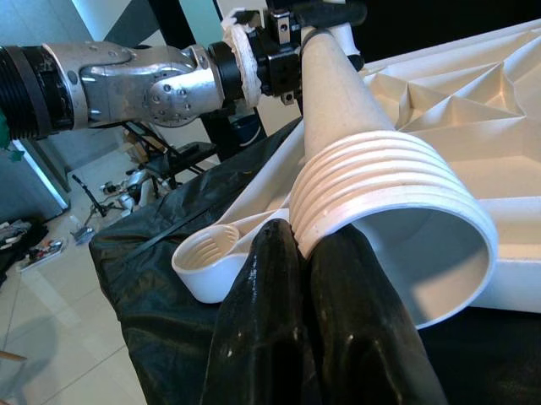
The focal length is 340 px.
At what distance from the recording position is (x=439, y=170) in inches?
3.03

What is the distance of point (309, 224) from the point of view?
77 millimetres

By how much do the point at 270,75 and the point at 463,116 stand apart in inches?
6.69

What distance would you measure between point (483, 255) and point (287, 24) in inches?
8.79

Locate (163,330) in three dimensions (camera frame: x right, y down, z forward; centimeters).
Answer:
(-7.0, 8.8, 22.6)

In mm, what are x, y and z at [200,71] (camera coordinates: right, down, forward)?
(-52, -95, 257)

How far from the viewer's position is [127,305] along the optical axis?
26.3 cm

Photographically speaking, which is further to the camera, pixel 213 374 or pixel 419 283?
pixel 419 283

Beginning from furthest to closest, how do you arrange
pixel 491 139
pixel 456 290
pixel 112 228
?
pixel 112 228 → pixel 491 139 → pixel 456 290

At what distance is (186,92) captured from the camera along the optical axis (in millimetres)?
257

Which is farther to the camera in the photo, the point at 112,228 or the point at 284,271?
the point at 112,228

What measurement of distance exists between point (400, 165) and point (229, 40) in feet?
0.76

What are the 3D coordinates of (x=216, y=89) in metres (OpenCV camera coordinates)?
(-0.041, -0.084, 0.265)

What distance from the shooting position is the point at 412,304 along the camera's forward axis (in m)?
0.10

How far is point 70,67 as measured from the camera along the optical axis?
0.22m

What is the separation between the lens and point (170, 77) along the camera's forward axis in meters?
0.25

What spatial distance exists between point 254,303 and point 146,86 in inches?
8.87

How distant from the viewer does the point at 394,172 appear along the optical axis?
74mm

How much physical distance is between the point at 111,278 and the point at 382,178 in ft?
0.98

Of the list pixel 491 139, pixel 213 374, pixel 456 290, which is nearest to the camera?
pixel 213 374

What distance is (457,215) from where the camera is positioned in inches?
2.79

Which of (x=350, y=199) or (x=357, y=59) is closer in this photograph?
(x=350, y=199)

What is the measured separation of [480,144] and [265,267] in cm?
23.8
